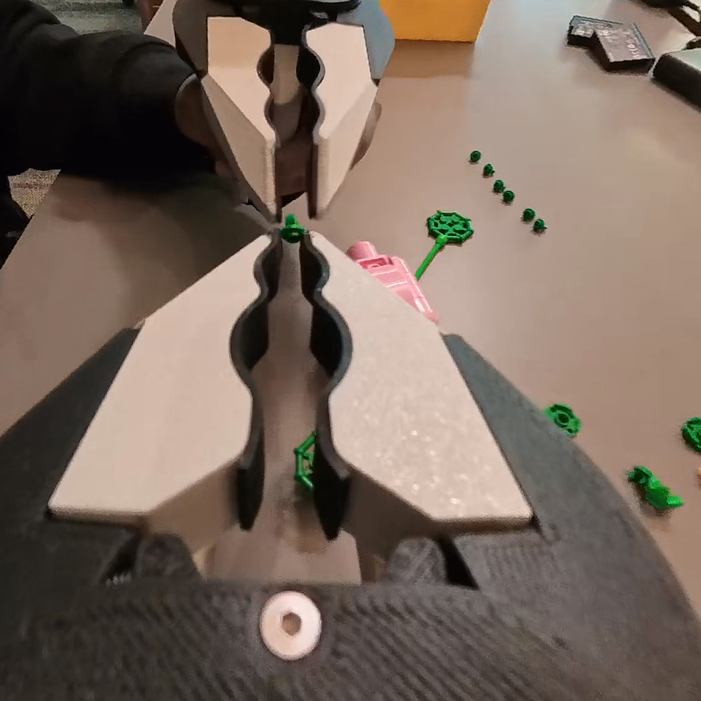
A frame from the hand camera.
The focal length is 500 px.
(1) how far is pixel (699, 14) from pixel (361, 376) in real life
A) 20 centimeters B) 69 centimeters C) 37 centimeters D) 129 centimeters
Solution: B
(2) which is deeper pixel (340, 473) or pixel (699, 14)
A) pixel (340, 473) B) pixel (699, 14)
Solution: B
(3) Which object lies further away from the lens, pixel (361, 376) or pixel (309, 41)?
A) pixel (309, 41) B) pixel (361, 376)
Solution: A
(4) Note to self: check how much farther pixel (235, 210) is from the camera than pixel (371, 263).
A) 5 centimeters B) 8 centimeters
Solution: B
(5) Range to pixel (214, 359)?
A) 16 centimeters B) 9 centimeters
Solution: B
(6) In the actual world, pixel (235, 210) is how far from pixel (340, 473)?
A) 90 centimeters B) 28 centimeters C) 50 centimeters D) 16 centimeters
Solution: B
